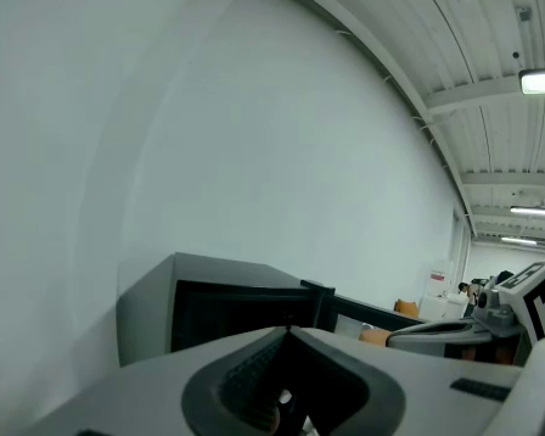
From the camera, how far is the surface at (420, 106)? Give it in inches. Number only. 53.5
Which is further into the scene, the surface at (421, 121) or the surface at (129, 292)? surface at (421, 121)
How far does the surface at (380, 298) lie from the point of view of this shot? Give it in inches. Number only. 49.2
